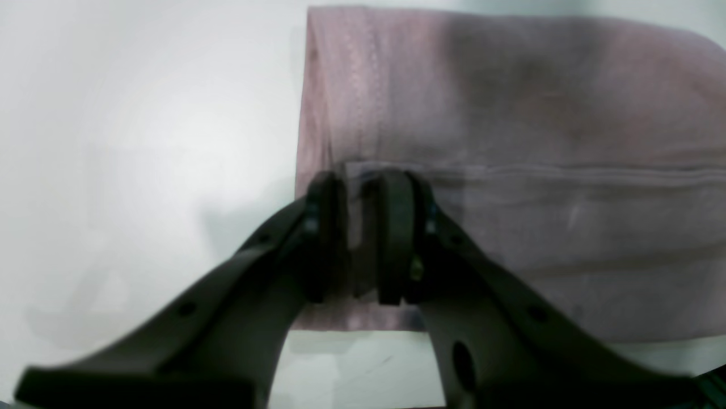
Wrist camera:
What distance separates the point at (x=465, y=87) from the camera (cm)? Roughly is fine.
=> approximately 12 centimeters
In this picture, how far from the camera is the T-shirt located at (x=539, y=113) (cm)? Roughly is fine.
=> approximately 13 centimeters
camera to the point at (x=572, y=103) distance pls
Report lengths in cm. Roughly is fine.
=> approximately 13 centimeters
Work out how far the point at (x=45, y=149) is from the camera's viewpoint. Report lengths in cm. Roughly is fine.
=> approximately 13 centimeters
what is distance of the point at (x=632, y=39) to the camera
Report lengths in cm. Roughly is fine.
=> approximately 13 centimeters
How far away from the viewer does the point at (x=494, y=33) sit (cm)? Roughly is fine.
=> approximately 13 centimeters
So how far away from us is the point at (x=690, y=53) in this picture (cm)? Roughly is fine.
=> approximately 13 centimeters
